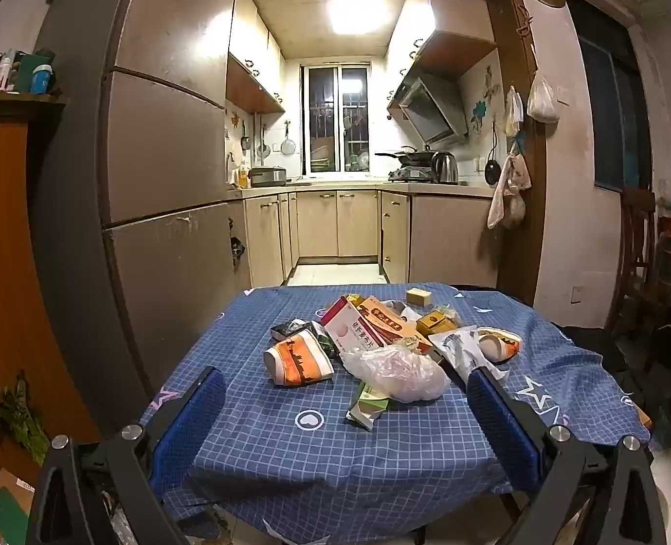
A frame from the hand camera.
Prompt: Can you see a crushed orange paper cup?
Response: yes

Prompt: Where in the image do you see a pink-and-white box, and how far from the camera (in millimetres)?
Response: (350, 331), 455 millimeters

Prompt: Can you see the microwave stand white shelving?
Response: no

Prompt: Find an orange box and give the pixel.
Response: (389, 323)

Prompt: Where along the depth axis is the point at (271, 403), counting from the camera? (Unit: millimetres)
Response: approx. 367 millimeters

